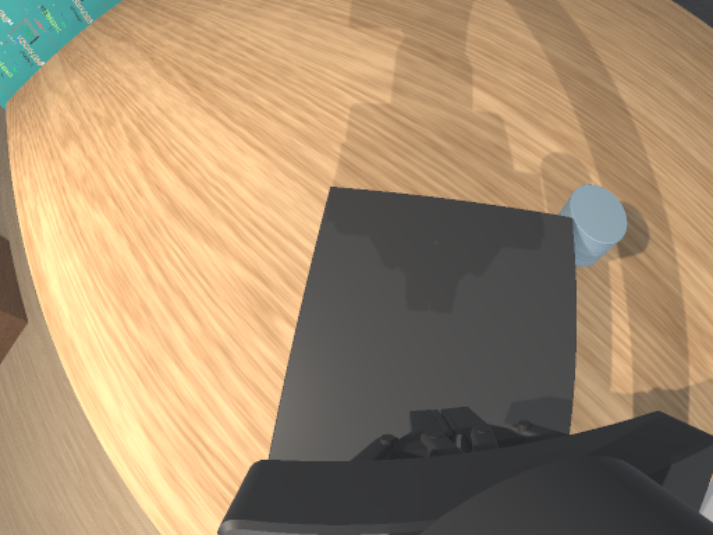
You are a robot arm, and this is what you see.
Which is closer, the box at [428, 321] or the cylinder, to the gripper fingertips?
The box.
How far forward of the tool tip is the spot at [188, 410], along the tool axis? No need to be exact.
4in.
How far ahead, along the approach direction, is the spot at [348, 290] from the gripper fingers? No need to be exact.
3in.
